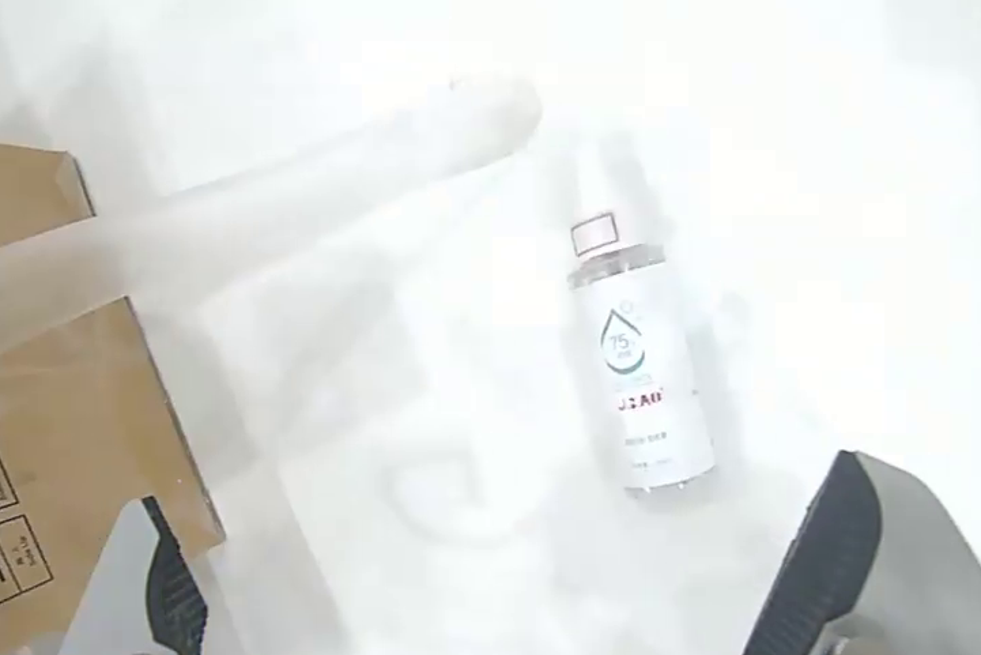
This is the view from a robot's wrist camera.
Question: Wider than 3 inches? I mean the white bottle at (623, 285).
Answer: no

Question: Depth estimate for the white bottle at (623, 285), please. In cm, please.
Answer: 24.7 centimetres

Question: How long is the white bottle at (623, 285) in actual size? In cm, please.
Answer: 13.5 centimetres

